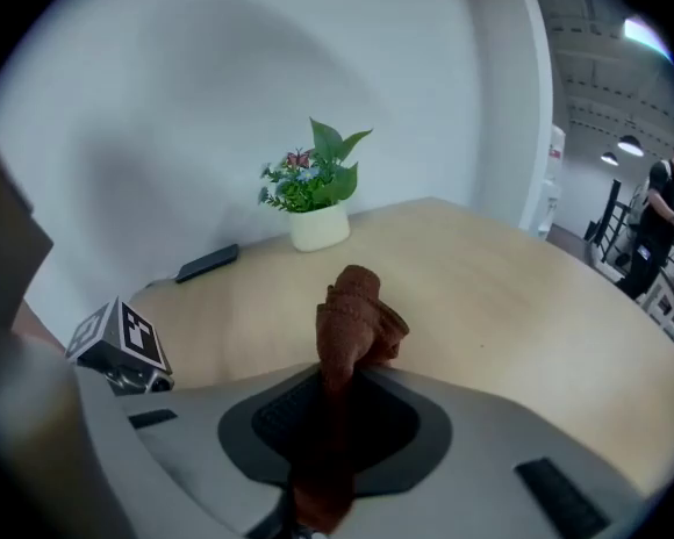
pixel (467, 211) z-depth: 44.1 centimetres
pixel (437, 275) z-depth: 23.8 centimetres
pixel (338, 331) z-depth: 9.3 centimetres
